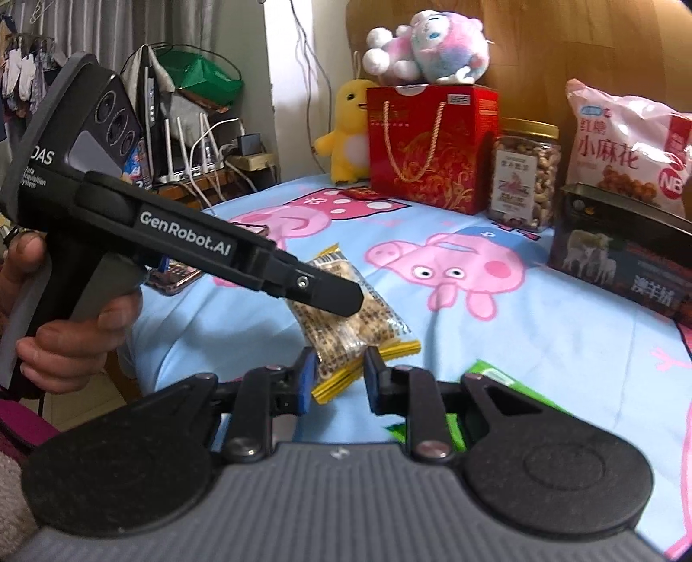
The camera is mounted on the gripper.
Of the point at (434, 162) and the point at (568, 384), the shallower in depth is the point at (568, 384).
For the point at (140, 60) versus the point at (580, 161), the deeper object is the point at (140, 60).
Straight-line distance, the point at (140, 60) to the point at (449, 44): 638 mm.
